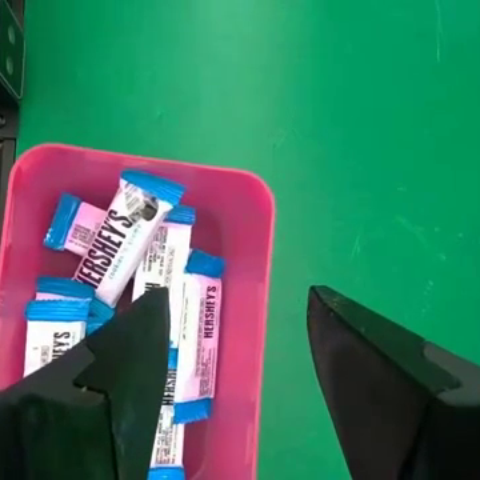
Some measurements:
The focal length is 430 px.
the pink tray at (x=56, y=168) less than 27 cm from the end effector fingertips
Yes.
